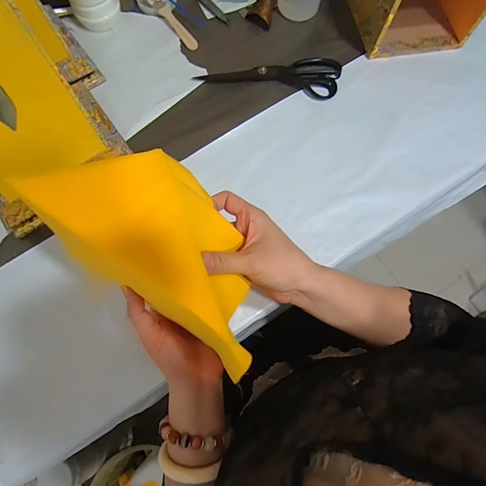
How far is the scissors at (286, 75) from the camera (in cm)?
52.4
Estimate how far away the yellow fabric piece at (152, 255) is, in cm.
26.1
